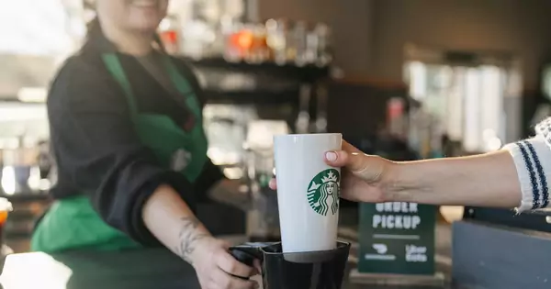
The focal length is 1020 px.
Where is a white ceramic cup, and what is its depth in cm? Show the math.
Position in the image: (307, 191)
Edges: (305, 134), (309, 250)
Apparent size = sqrt((309 - 305)**2 + (250 - 134)**2) = 116 px
True size ~ 16.5 cm
Distance = focal length * true size / apparent size = 1020 * 16.5 / 116 = 145.1 cm
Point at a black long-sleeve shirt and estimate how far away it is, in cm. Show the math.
Position in the image: (114, 140)
Edges: (79, 52), (156, 243)
Apparent size = sqrt((156 - 79)**2 + (243 - 52)**2) = 206 px
True size ~ 40.4 cm
Distance = focal length * true size / apparent size = 1020 * 40.4 / 206 = 200.0 cm
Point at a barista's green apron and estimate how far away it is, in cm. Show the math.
Position in the image: (152, 135)
Edges: (59, 250), (193, 91)
Apparent size = sqrt((193 - 59)**2 + (250 - 91)**2) = 208 px
True size ~ 45.4 cm
Distance = focal length * true size / apparent size = 1020 * 45.4 / 208 = 222.6 cm
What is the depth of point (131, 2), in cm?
225.3
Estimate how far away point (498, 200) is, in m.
1.638
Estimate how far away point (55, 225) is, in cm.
219.8
